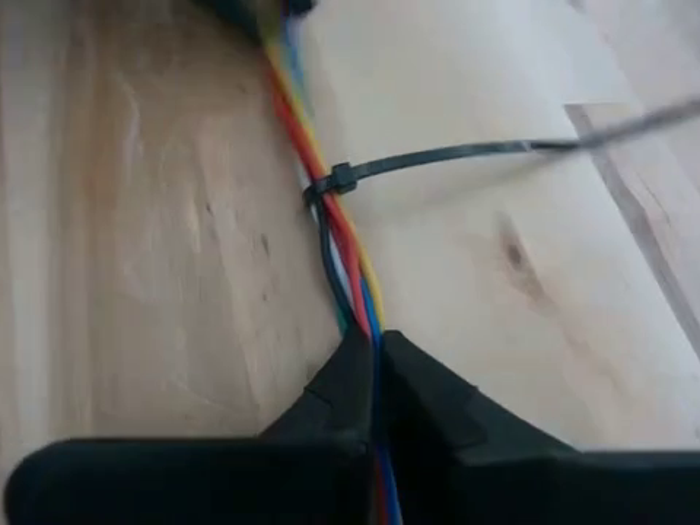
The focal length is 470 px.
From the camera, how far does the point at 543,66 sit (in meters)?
0.166

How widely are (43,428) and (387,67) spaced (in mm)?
123

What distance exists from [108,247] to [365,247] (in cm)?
5.6

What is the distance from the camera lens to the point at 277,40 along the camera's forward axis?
129mm

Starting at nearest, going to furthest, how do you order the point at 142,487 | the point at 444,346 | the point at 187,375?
the point at 142,487 < the point at 187,375 < the point at 444,346

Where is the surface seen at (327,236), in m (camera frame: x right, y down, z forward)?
(-0.005, -0.006, 0.110)

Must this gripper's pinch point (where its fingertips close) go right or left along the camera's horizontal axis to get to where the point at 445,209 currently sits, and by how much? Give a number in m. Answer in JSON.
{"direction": "right", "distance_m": 0.020}

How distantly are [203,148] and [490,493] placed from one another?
0.305ft

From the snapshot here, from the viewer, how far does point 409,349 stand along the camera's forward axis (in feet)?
0.306

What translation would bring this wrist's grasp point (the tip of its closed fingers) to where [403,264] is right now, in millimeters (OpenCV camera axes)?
(7, -18, 6)

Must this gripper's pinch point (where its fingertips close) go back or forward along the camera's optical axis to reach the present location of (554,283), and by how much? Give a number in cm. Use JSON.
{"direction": "forward", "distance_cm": 2.1}

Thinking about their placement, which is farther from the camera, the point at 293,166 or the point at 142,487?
the point at 293,166

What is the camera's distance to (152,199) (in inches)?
3.95

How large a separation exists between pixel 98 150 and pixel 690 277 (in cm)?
17.1

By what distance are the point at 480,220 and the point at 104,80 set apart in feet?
0.329

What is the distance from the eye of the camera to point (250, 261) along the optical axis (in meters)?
0.103

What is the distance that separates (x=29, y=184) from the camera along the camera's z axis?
0.303 feet

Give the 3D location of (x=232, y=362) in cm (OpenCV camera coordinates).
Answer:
(-2.4, 2.0, 9.3)

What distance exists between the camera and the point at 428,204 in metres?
0.126

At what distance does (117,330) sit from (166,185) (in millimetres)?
34

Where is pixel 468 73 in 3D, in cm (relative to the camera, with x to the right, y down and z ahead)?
(3.7, -6.0, 15.1)

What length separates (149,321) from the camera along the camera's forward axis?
0.091 metres

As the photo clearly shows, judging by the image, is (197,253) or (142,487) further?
(197,253)

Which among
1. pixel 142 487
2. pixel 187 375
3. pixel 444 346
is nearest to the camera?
pixel 142 487

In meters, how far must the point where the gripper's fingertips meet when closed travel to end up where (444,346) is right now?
0.016

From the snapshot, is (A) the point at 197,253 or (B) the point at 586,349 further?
(B) the point at 586,349

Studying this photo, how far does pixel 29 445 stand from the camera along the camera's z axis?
7.7 cm
